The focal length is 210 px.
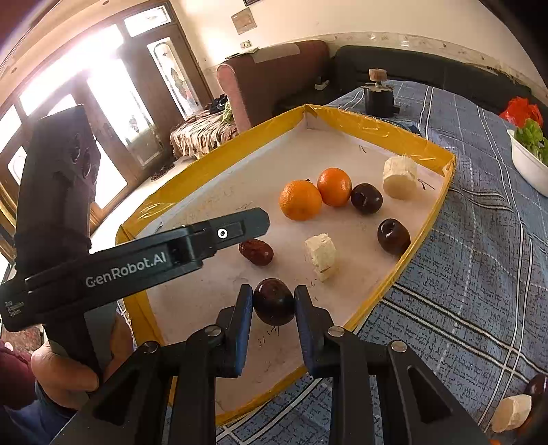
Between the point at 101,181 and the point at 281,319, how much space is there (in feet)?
9.91

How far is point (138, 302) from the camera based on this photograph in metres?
0.15

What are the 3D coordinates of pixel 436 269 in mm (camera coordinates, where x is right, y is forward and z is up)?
(133, 129, -26)

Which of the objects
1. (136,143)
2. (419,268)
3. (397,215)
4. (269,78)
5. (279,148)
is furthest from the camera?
(136,143)

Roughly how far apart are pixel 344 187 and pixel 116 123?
2982mm

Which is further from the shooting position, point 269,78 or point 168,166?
point 168,166

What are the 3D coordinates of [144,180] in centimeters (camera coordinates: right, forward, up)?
(-175.8, 247.5, 76.9)

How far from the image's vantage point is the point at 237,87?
38.47 inches

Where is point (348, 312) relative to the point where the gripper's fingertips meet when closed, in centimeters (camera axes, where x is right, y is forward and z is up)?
(5.2, 0.2, -1.6)

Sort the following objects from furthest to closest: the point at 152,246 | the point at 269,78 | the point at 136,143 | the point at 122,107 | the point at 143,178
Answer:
the point at 143,178
the point at 136,143
the point at 122,107
the point at 269,78
the point at 152,246

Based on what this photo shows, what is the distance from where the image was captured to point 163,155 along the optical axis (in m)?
2.54

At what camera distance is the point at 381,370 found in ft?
0.20

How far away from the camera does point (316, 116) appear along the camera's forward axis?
0.896ft

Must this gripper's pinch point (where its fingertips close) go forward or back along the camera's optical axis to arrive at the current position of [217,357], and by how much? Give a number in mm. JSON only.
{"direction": "back", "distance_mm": 61}

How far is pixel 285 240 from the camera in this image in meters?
0.18

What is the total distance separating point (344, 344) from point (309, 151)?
0.791 feet

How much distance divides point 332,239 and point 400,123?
0.27 meters

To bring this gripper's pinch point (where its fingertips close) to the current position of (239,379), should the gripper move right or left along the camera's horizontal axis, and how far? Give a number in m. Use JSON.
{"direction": "left", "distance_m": 0.022}

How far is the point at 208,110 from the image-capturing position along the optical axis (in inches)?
88.16

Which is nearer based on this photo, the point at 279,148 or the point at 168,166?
the point at 279,148

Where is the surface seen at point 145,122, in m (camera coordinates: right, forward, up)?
(-1.670, 2.151, 1.519)

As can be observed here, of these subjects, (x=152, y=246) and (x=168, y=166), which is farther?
(x=168, y=166)

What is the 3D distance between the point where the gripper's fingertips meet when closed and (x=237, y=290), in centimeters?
4.5

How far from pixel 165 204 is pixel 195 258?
191 millimetres

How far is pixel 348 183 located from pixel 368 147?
0.11 m

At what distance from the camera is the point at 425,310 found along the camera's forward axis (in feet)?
0.38

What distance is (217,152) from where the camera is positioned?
0.24m
